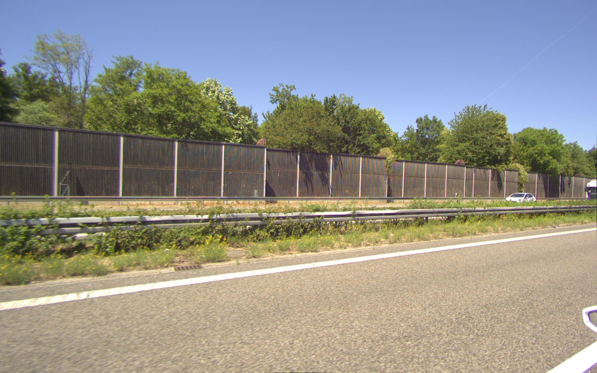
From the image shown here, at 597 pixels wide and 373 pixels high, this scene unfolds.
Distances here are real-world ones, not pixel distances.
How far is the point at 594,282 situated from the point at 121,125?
1264 inches

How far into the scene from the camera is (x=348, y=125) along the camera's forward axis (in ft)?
125

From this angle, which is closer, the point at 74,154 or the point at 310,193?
the point at 74,154

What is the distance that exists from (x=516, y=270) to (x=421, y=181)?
127 ft

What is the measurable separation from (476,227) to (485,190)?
1823 inches

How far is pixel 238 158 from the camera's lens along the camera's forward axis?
1117 inches

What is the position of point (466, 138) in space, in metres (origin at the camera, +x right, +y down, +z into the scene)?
(28.99, -8.38, 53.46)

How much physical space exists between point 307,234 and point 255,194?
2115 centimetres

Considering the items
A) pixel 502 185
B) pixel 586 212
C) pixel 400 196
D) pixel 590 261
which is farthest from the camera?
pixel 502 185

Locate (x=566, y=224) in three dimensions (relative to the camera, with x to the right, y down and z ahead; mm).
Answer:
(12248, 1583, 14125)

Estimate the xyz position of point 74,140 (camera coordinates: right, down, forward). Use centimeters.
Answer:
(-1656, -341, 2241)

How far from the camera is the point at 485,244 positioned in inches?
334

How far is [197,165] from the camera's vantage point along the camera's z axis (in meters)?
26.8

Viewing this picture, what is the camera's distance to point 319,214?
907 cm

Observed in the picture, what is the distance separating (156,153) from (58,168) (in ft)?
21.5

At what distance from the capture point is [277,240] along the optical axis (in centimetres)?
756

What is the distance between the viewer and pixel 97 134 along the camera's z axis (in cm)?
2314

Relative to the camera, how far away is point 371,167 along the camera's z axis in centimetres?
3670

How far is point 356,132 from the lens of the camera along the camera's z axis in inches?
1598

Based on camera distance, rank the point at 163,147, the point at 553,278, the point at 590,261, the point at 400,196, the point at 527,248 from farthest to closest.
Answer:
the point at 400,196 > the point at 163,147 > the point at 527,248 > the point at 590,261 > the point at 553,278

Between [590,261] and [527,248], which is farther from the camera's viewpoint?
[527,248]

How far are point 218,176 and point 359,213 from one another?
20.3 m
